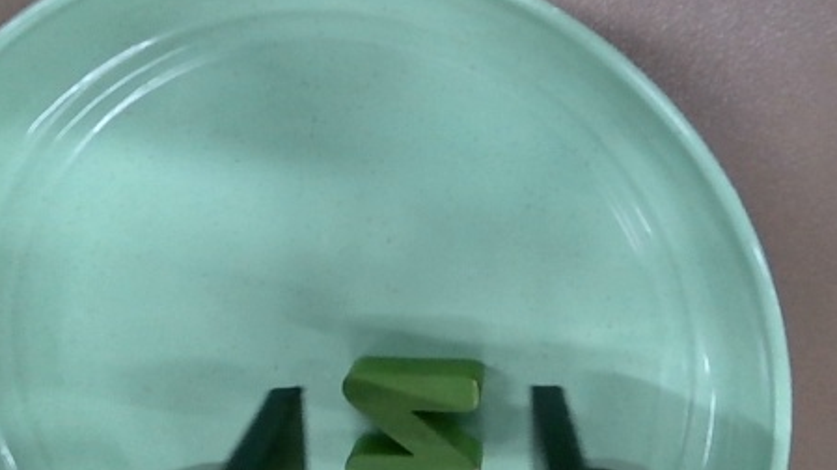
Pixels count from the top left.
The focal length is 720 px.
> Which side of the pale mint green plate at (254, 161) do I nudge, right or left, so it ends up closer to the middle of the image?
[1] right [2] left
[2] left
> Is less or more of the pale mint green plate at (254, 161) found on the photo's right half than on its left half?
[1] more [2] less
[2] less
